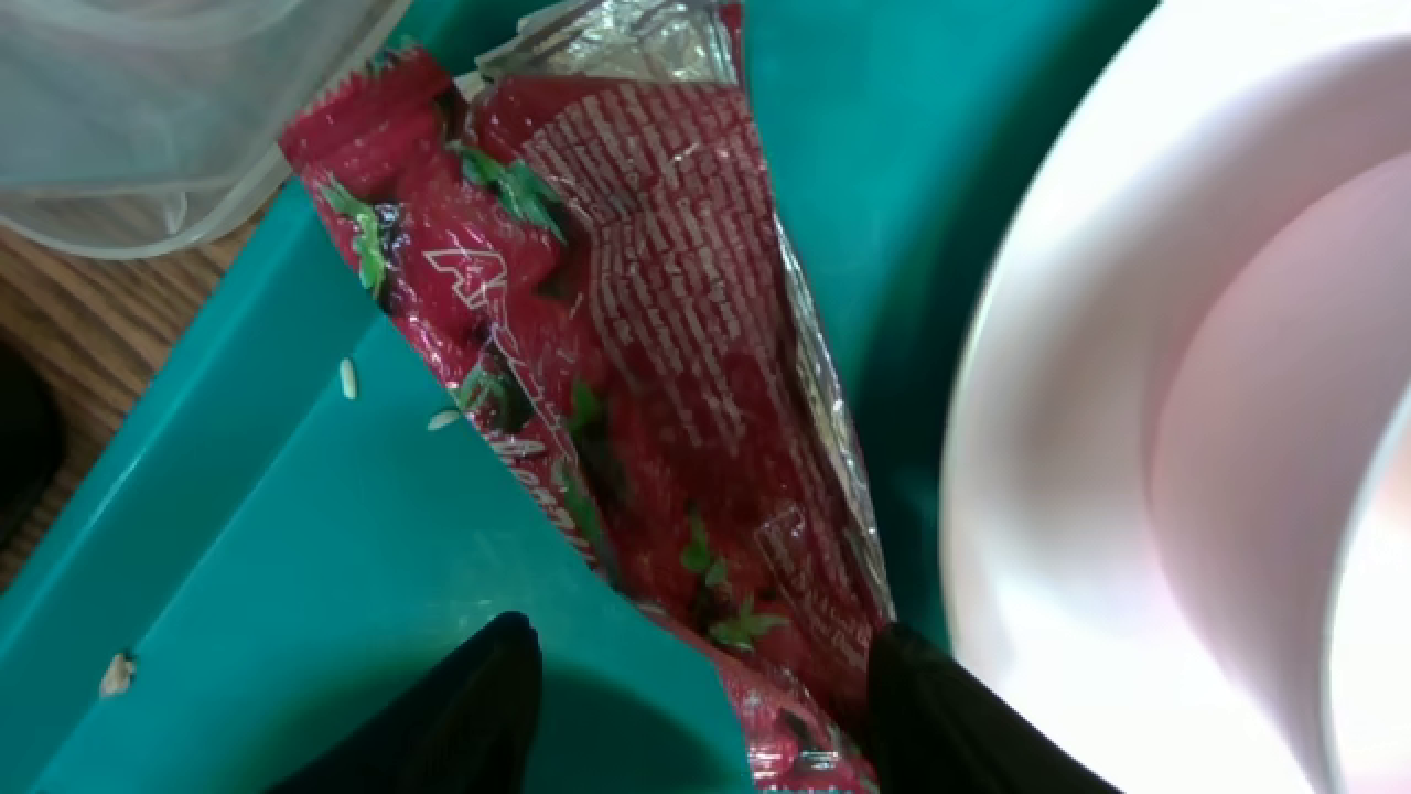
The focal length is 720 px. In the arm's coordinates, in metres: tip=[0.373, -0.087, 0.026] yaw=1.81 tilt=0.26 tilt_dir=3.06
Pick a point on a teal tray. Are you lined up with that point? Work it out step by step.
Teal tray: at (287, 574)
Where the gripper would land: (699, 650)
Error right in the image: about -0.068 m
Error up in the image: about -0.003 m
Image right, in the arm's axes = (cos(yaw), sin(yaw)) = (cos(1.81), sin(1.81)) = (-0.237, 0.972)
Image up, in the arm's axes = (-sin(yaw), cos(yaw)) = (-0.972, -0.237)
Move = error right * image right + error up * image up = -0.068 * (-0.237, 0.972) + (-0.003) * (-0.972, -0.237) = (0.019, -0.065) m
New position = tip + move = (0.373, -0.087) + (0.019, -0.065) = (0.392, -0.152) m
Length of the move = sqrt(0.019^2 + (-0.065)^2) = 0.068 m
Lined up (within 0.02 m)? 0.068 >= 0.02, so no
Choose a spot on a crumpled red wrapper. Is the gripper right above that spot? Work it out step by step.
Crumpled red wrapper: at (640, 331)
Where the gripper would land: (699, 650)
Error right in the image: about -0.007 m
Error up in the image: about 0.043 m
Image right, in the arm's axes = (cos(yaw), sin(yaw)) = (cos(1.81), sin(1.81)) = (-0.237, 0.972)
Image up, in the arm's axes = (-sin(yaw), cos(yaw)) = (-0.972, -0.237)
Move = error right * image right + error up * image up = -0.007 * (-0.237, 0.972) + 0.043 * (-0.972, -0.237) = (-0.040, -0.017) m
New position = tip + move = (0.373, -0.087) + (-0.040, -0.017) = (0.333, -0.104) m
Length of the move = sqrt((-0.040)^2 + (-0.017)^2) = 0.043 m
Lined up (within 0.02 m)? 0.043 >= 0.02, so no
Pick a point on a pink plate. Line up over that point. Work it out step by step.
Pink plate: at (1103, 444)
Where the gripper would land: (699, 650)
Error right in the image: about 0.066 m
Error up in the image: about 0.023 m
Image right, in the arm's axes = (cos(yaw), sin(yaw)) = (cos(1.81), sin(1.81)) = (-0.237, 0.972)
Image up, in the arm's axes = (-sin(yaw), cos(yaw)) = (-0.972, -0.237)
Move = error right * image right + error up * image up = 0.066 * (-0.237, 0.972) + 0.023 * (-0.972, -0.237) = (-0.038, 0.059) m
New position = tip + move = (0.373, -0.087) + (-0.038, 0.059) = (0.335, -0.028) m
Length of the move = sqrt((-0.038)^2 + 0.059^2) = 0.070 m
Lined up to begin with (within 0.02 m)? 0.070 >= 0.02, so no
